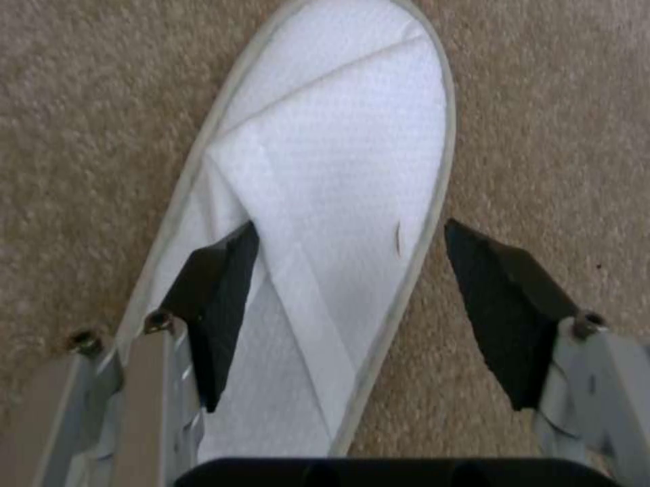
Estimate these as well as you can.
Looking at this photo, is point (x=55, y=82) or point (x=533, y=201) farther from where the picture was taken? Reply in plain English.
Point (x=533, y=201) is more distant.
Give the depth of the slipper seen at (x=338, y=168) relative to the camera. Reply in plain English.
I'd estimate 14.7cm.
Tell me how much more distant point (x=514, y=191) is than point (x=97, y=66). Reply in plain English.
4.0cm.
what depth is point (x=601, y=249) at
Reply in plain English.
About 19.5cm.
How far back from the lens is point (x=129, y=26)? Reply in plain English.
The depth is 15.9cm.
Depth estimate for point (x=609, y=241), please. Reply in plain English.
19.8cm or so.
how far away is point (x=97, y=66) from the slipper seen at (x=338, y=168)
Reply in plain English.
Best guess: 11.7cm.
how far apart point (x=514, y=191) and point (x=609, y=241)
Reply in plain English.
6.7cm
